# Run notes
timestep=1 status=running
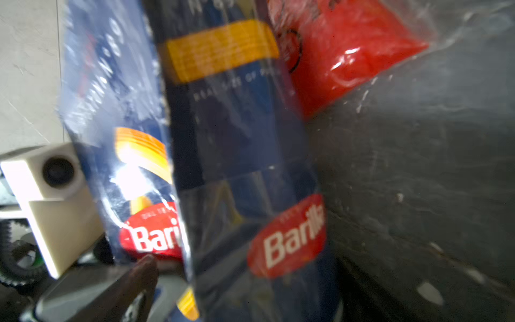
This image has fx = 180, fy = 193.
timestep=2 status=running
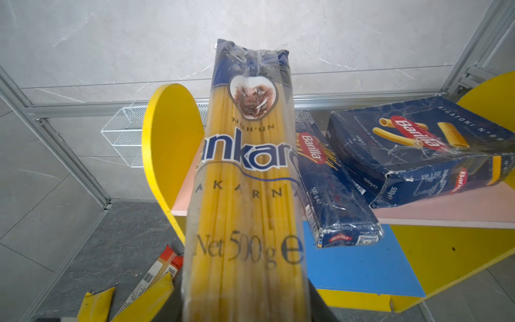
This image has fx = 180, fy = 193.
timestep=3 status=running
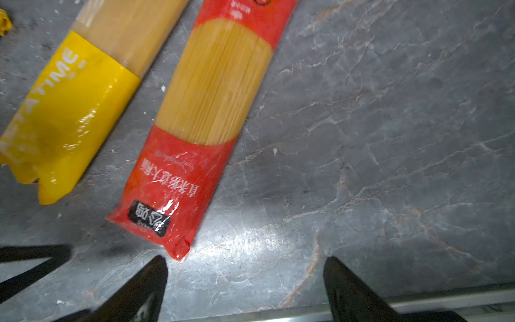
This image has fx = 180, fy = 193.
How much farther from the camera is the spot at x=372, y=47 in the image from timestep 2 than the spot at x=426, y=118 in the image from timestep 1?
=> 33.1 centimetres.
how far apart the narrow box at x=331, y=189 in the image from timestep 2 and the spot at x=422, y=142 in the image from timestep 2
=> ~14.6 centimetres.
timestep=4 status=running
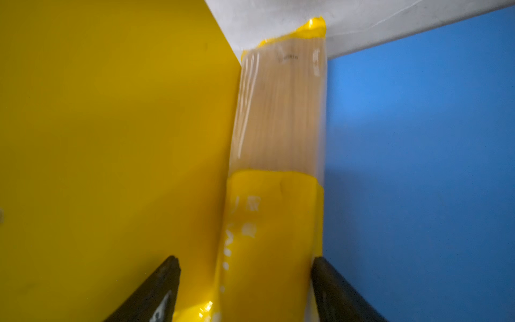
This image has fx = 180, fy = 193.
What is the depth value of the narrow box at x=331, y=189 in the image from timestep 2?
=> ~22.5 centimetres.
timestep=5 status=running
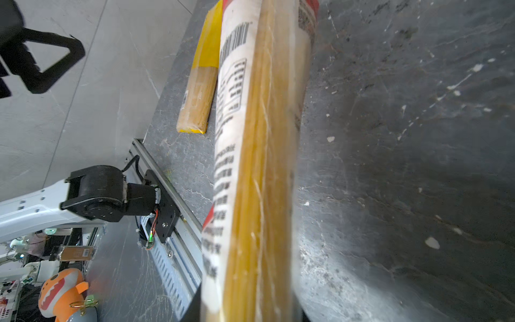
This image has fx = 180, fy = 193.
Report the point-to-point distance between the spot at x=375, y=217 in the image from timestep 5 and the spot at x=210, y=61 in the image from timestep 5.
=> ~36.3 centimetres.
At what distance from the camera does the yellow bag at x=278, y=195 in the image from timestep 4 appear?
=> ~10.6 centimetres.
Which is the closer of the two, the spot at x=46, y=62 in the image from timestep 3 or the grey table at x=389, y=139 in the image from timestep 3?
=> The grey table at x=389, y=139 in the image from timestep 3.
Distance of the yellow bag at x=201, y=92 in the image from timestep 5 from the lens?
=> ~35.9 centimetres.
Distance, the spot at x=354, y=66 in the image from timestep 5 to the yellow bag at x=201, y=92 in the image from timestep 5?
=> ~26.7 centimetres.
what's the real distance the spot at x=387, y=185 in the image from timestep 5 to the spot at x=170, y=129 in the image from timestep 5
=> ~45.2 centimetres.
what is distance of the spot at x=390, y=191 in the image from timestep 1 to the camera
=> ~8.4 centimetres.
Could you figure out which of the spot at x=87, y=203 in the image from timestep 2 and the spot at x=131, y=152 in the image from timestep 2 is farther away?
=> The spot at x=87, y=203 in the image from timestep 2.
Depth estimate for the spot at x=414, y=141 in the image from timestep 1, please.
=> ~7.8 centimetres.
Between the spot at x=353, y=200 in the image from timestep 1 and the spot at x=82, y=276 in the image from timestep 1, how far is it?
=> ~16.0 centimetres.
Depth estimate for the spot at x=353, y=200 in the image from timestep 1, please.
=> ~9.6 centimetres.
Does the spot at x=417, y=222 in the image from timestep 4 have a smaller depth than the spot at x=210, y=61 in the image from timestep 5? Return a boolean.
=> True
